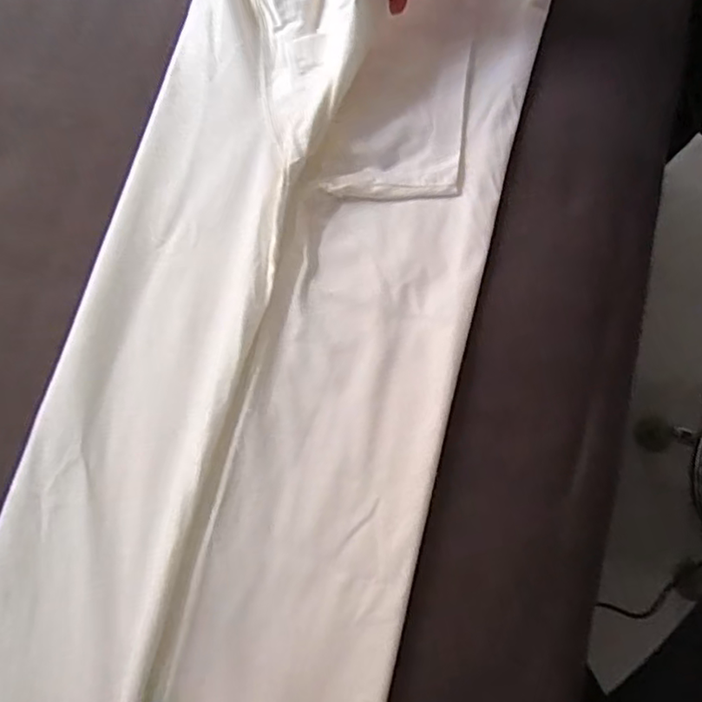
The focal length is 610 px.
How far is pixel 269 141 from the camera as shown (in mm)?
426

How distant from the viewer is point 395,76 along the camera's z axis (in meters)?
0.44

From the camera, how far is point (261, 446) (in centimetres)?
40.6

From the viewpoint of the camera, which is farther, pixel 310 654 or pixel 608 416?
pixel 608 416

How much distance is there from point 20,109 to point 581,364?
17.76 inches

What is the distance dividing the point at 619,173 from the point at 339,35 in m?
0.23

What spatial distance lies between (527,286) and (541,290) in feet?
0.04

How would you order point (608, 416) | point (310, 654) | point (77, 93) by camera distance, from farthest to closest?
point (77, 93), point (608, 416), point (310, 654)

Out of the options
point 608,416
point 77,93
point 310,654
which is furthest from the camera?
point 77,93

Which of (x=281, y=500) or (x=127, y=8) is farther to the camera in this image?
(x=127, y=8)

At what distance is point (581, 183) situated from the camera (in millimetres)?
428

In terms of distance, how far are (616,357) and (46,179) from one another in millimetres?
437

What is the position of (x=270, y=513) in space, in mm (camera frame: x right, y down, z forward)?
(-48, 102, 401)

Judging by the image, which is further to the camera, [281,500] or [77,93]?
[77,93]

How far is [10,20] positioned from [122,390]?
0.30 m

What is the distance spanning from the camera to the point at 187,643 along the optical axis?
39.0 cm

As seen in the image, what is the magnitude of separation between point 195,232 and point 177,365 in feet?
0.30

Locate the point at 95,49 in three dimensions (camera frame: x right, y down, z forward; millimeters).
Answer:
(-189, -230, 476)

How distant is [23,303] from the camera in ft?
1.48

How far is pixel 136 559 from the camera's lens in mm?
401

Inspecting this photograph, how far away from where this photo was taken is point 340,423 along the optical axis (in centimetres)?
40.5

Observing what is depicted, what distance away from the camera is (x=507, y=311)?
0.42 meters

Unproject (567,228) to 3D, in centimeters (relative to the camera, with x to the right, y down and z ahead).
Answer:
(16.1, -9.0, 42.8)
